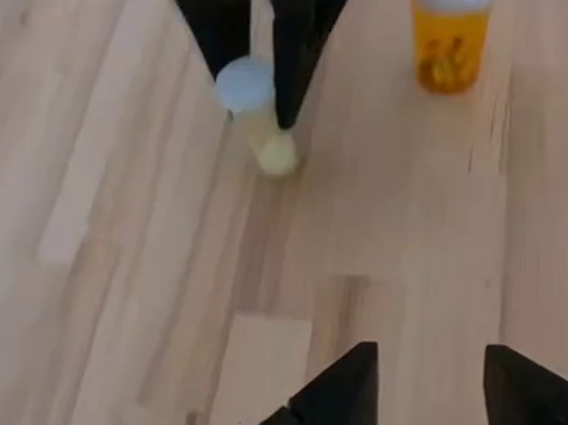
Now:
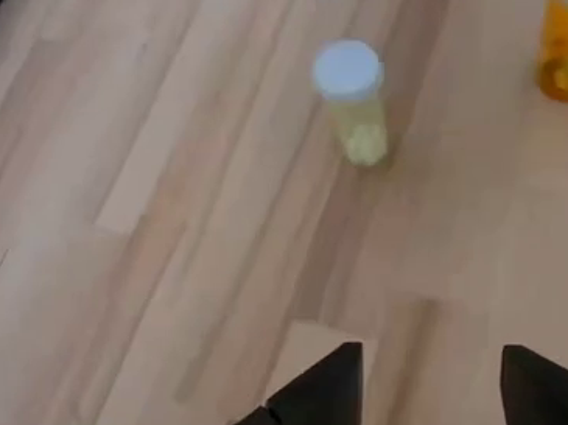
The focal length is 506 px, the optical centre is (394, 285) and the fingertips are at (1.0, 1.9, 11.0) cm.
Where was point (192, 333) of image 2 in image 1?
[145, 339]
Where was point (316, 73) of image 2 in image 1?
[222, 99]
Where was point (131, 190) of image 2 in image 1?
[67, 222]
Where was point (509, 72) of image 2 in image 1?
[395, 74]
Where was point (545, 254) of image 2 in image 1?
[446, 229]
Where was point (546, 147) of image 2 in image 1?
[434, 135]
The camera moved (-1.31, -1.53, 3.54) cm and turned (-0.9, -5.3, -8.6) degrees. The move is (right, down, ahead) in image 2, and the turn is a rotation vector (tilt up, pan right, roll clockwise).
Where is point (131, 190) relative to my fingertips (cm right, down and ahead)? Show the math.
In image 1: (67, 222)
Lens distortion: small
With the camera's turn undone = (67, 222) rotated by (0.9, 5.3, 8.6) degrees = (142, 175)
Parallax in y = 175 − 190 = -15 px
Pixels from centre = 175 − 285 = -110 px
Depth = (focal length × move down − pixels from centre × move ahead) / parallax = (506 × (-1.53) − (-110) × 3.54) / (-15) = (-774.18 − (-389.4)) / (-15) = -384.78 / (-15) = 25.7 cm
Right of the camera ≈ -13.5 cm
Down from the camera ≈ -4.9 cm
Offset = (right, down, depth) − fingertips = (-13.5, -4.9, 25.7) − (1.0, 1.9, 11.0) = (-14.5, -6.8, 14.7) cm
Between the fingers? no
